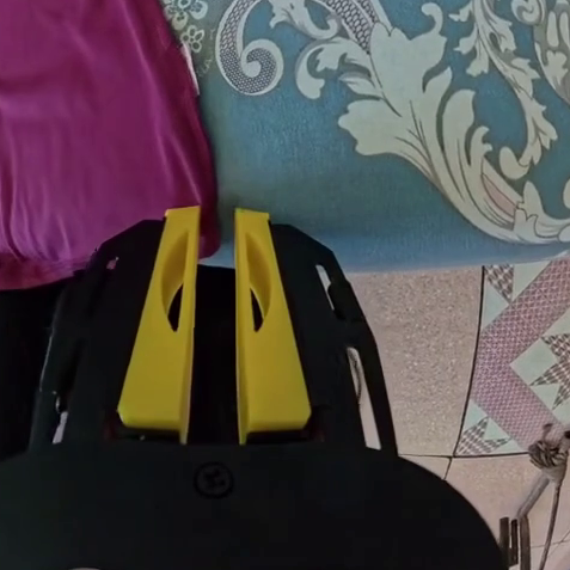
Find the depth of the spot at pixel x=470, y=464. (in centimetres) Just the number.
84.1

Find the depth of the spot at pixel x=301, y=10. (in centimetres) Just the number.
13.9

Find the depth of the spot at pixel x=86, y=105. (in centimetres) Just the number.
19.7

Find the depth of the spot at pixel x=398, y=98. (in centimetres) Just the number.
14.3

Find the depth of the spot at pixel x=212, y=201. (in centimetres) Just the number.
19.1

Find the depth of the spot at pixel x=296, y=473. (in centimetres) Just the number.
5.4

